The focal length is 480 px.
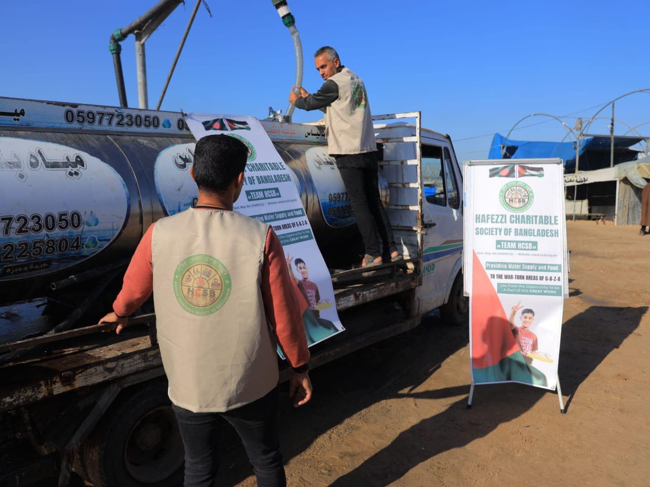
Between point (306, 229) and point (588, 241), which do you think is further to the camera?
point (588, 241)

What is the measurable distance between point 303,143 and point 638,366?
4.52m

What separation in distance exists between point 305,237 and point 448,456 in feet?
6.77

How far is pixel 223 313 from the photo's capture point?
1.88m

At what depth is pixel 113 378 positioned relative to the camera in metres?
2.80

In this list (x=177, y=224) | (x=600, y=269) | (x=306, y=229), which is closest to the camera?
(x=177, y=224)

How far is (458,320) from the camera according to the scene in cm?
700

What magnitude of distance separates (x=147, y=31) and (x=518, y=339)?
21.9 feet

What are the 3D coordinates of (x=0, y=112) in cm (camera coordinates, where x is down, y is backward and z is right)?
(-85, -309, -208)

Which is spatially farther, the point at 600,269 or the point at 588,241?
the point at 588,241

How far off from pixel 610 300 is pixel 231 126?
7.55 metres

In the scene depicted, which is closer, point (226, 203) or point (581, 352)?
point (226, 203)

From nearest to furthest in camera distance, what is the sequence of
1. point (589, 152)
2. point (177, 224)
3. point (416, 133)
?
point (177, 224)
point (416, 133)
point (589, 152)

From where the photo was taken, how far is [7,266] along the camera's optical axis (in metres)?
2.95

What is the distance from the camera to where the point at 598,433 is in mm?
4009

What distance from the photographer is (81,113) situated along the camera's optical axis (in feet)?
11.5

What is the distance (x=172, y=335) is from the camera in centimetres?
195

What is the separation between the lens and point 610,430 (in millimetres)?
4044

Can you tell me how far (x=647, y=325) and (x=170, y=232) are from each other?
7.42 meters

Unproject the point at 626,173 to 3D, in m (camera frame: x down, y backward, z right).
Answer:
(-3.10, -21.29, 13.35)

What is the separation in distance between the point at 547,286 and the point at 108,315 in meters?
3.73

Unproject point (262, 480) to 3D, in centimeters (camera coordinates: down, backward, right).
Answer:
(103, -208, -27)

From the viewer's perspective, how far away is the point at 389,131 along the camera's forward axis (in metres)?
5.81
